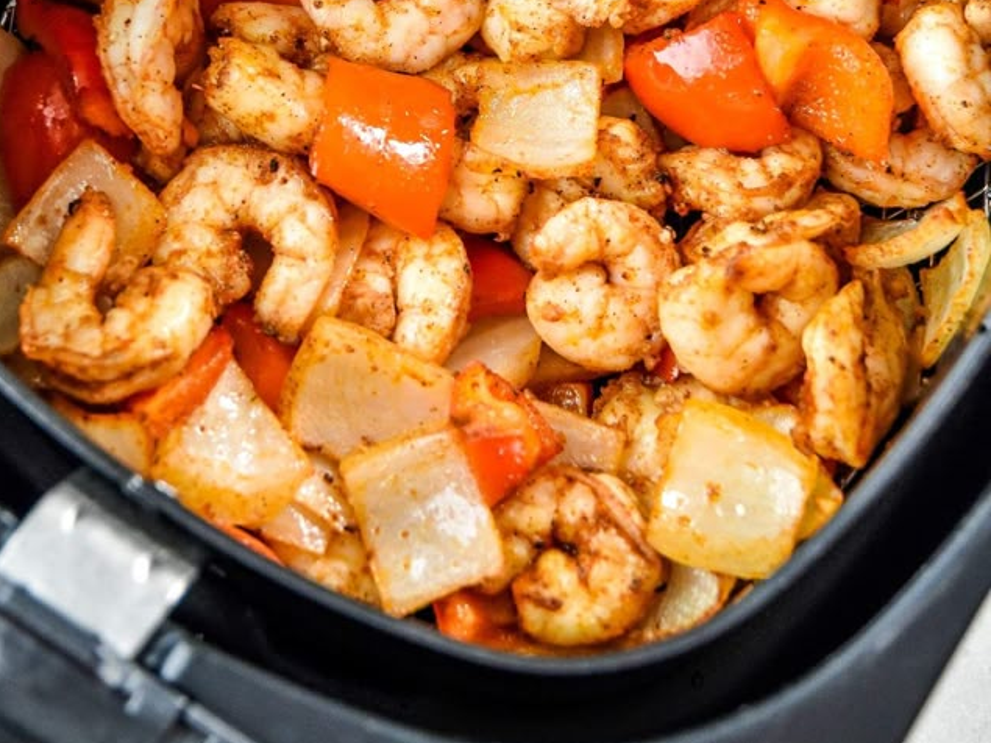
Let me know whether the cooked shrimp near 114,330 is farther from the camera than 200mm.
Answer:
Yep.
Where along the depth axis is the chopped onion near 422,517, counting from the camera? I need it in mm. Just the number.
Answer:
457
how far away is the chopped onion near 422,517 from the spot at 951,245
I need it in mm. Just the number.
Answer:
113
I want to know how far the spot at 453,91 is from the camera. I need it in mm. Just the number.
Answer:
498
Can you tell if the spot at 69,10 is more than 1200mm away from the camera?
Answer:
Nope.
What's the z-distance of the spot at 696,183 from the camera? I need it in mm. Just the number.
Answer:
485
